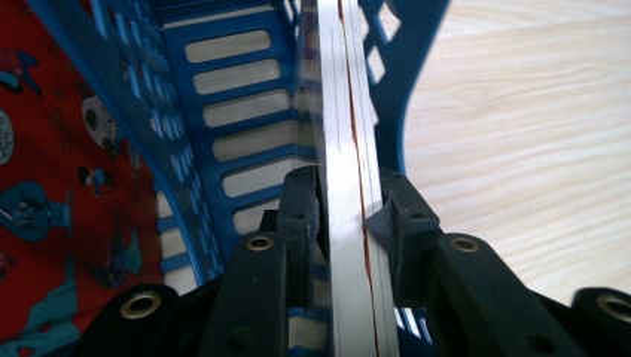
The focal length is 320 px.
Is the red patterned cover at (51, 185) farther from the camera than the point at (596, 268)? no
